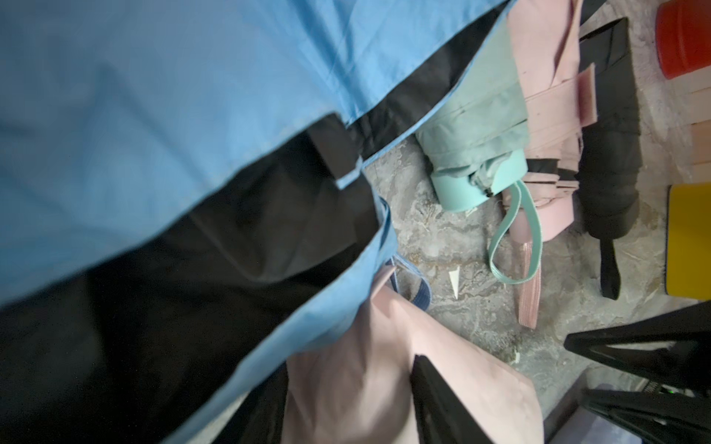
Tell me the sideways distance I'd have to cover to line up with the fabric at (611, 162). Measure in inches.
Answer:
Just about 8.2 in right.
Is the gripper going to be short of the fabric at (611, 162) even after moving 12 in in the direction it points?
Answer:
no
Looking at the wrist camera feed, what's the up/down separation between the fabric at (611, 162) and the gripper's pointing line? Measure in inches.
Answer:
The fabric at (611, 162) is 1.7 in up.
